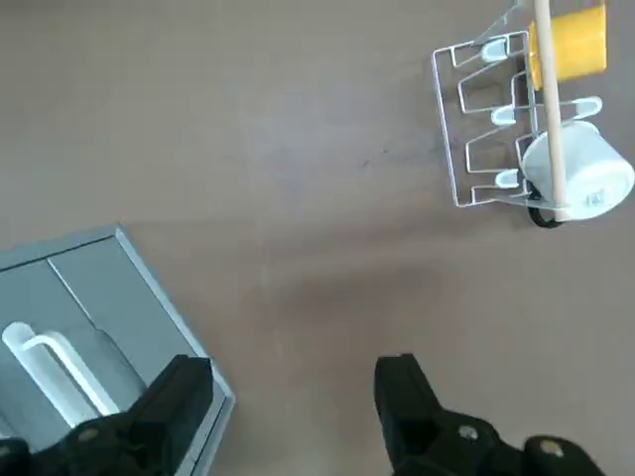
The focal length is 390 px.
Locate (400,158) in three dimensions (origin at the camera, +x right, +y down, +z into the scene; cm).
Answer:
(11.9, -12.5, 57.3)

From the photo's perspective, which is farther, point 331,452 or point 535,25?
point 331,452

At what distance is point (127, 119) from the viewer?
569mm

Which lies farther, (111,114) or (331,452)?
(331,452)

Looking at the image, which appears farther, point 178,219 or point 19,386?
point 178,219

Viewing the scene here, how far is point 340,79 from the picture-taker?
1.816 feet

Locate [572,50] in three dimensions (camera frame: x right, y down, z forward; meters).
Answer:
(0.274, -0.209, 0.413)

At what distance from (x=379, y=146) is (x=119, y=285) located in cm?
42.3

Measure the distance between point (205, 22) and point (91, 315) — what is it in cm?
42.6

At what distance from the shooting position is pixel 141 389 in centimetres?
47.4

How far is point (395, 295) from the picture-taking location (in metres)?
0.612

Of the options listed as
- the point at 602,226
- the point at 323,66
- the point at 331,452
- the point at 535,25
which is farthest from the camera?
the point at 331,452

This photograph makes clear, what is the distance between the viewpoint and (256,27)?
1.779ft

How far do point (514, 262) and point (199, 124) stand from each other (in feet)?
1.728

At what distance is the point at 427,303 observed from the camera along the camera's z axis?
614mm

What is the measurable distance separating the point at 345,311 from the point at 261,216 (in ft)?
0.664

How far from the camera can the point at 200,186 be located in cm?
58.6

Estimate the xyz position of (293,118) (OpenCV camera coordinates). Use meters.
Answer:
(-0.040, -0.182, 0.565)

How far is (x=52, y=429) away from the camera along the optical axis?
1.145 ft

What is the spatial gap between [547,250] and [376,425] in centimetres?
40.3

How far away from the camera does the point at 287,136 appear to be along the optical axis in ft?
1.869

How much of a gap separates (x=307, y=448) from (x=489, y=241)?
468 mm

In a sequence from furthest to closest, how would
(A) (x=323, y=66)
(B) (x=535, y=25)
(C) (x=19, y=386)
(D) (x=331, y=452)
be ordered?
(D) (x=331, y=452) > (A) (x=323, y=66) > (B) (x=535, y=25) > (C) (x=19, y=386)
